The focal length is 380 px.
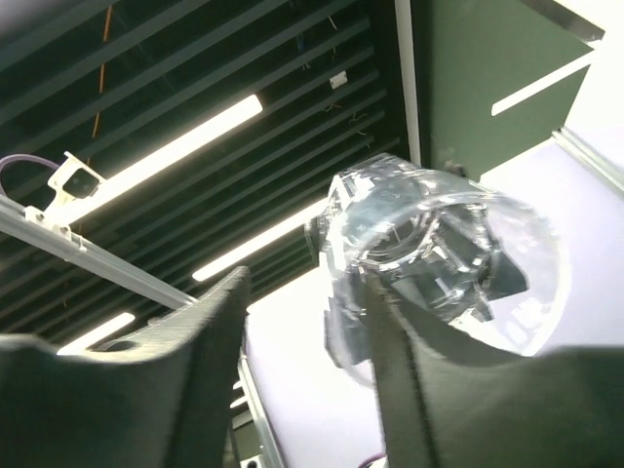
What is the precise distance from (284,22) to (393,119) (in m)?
0.90

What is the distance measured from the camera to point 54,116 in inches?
59.31

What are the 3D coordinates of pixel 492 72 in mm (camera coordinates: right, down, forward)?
(833, -749, 1758)

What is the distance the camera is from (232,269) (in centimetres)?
274.6

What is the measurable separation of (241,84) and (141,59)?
436 mm

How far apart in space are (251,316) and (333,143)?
1361mm

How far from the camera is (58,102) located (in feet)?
4.89

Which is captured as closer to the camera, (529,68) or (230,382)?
(230,382)

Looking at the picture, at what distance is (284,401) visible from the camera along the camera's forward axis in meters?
0.92

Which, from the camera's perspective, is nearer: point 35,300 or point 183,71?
point 183,71

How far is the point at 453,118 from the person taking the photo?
6.922 ft

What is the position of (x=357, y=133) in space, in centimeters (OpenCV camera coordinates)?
(25.9, -59.6, 225.9)

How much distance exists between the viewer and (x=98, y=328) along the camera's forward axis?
103.06 inches

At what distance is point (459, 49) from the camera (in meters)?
1.73

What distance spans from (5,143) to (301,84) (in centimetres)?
126.6

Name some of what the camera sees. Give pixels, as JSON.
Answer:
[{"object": "glass", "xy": [439, 253]}]

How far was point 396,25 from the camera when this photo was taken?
1.67 metres

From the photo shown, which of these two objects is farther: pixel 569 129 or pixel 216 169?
pixel 216 169
